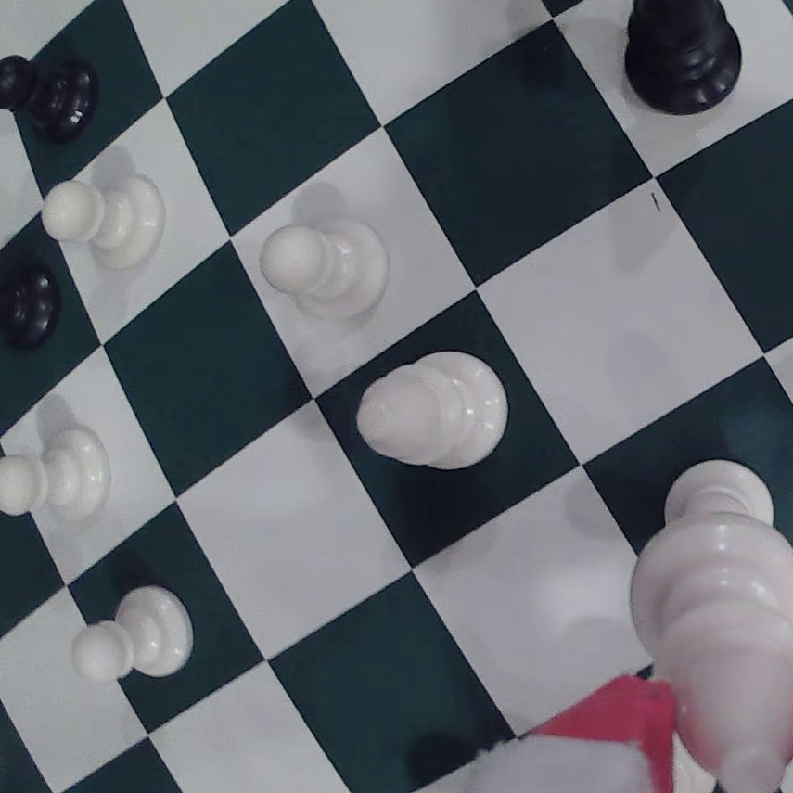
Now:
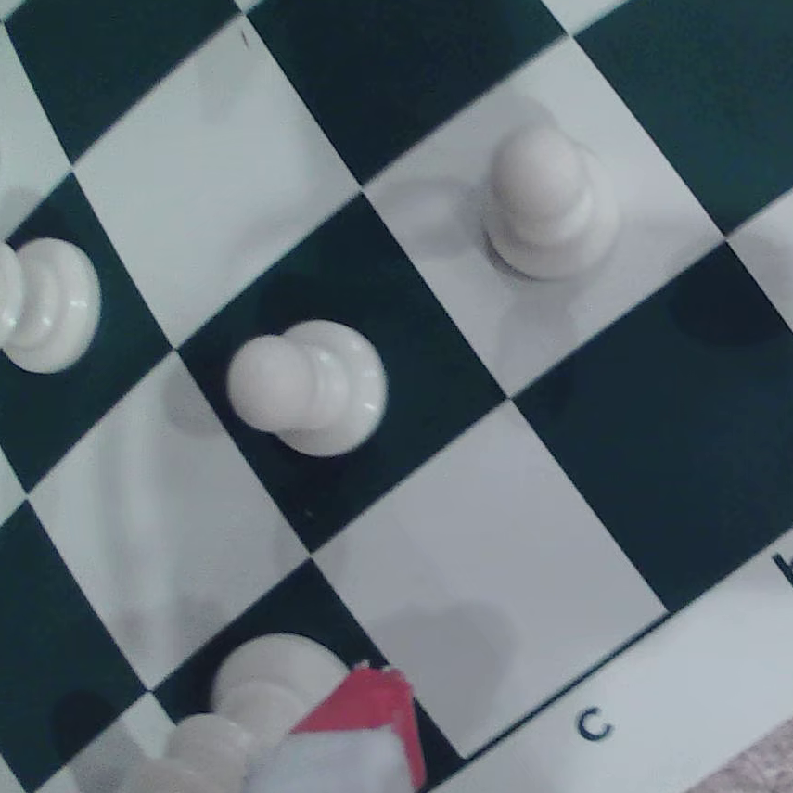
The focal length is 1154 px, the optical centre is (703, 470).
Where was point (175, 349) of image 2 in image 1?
[581, 464]
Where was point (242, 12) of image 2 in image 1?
[653, 176]
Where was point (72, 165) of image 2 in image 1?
[479, 286]
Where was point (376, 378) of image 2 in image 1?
[765, 512]
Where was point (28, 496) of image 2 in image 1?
[426, 570]
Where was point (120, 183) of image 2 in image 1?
[529, 309]
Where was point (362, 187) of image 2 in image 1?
[764, 353]
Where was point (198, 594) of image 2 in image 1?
[592, 663]
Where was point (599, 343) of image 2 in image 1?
out of view
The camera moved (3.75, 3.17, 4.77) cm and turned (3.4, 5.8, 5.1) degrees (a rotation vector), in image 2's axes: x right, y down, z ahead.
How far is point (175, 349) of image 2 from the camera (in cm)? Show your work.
Same point in image 1: (581, 464)
Lens distortion: too large to triangulate
Depth by eye ≈ 15.2 cm
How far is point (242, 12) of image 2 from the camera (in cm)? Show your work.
Same point in image 1: (653, 176)
Lens distortion: too large to triangulate
Depth by eye ≈ 15.0 cm
